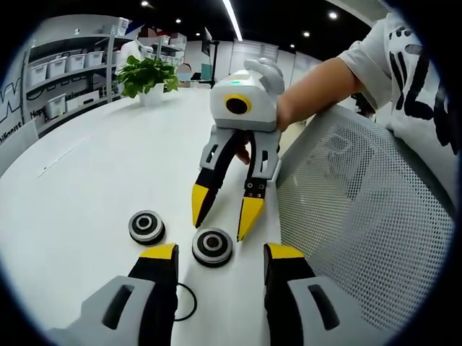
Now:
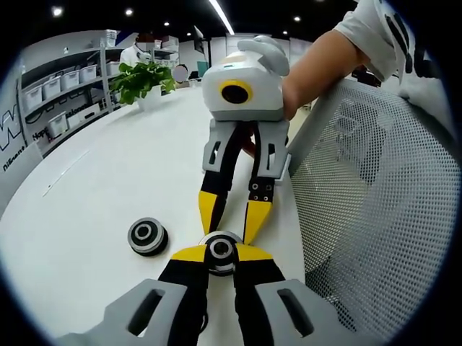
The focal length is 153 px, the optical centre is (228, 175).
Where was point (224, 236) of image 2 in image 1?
[215, 232]
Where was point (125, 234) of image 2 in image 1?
[125, 223]
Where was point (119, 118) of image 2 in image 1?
[120, 109]
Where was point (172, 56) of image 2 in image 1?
[178, 54]
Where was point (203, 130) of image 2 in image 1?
[203, 132]
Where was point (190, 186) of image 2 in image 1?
[188, 185]
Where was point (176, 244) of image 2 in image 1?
[171, 235]
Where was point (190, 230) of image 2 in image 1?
[185, 225]
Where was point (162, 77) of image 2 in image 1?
[167, 76]
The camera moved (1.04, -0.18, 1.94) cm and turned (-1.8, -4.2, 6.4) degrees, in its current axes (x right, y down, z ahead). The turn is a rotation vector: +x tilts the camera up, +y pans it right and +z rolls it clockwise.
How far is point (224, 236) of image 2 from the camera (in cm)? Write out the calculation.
Same point in image 1: (215, 232)
Lens distortion: small
Without the rotation = (215, 232) rotated by (1.8, 4.2, -6.4) degrees = (232, 227)
Disparity in y = 227 - 236 = -9 px, too small to triangulate
Estimated depth: about 13.4 cm
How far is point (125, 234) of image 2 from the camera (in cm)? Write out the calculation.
Same point in image 1: (125, 223)
Lens distortion: too large to triangulate
Estimated depth: about 14.4 cm
